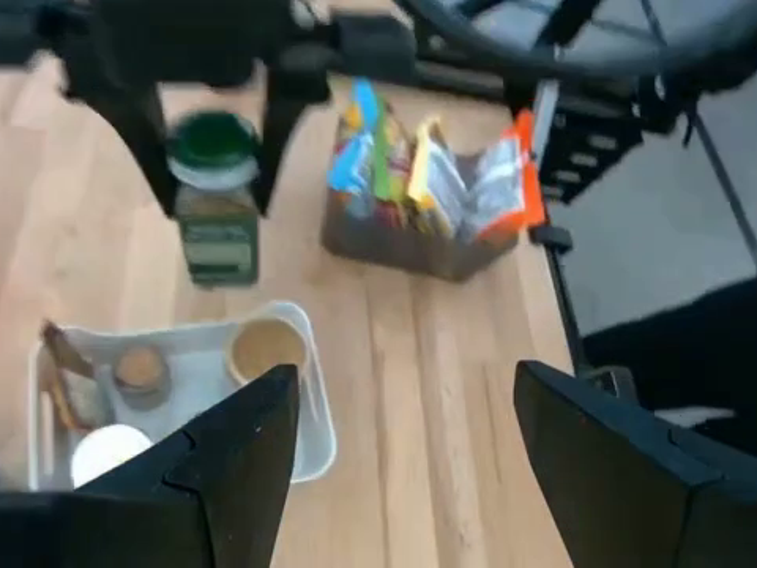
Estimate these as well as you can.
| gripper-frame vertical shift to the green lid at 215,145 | 1.4 inches up |
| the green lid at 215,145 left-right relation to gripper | left |
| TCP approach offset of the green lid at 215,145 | 6.1 inches |
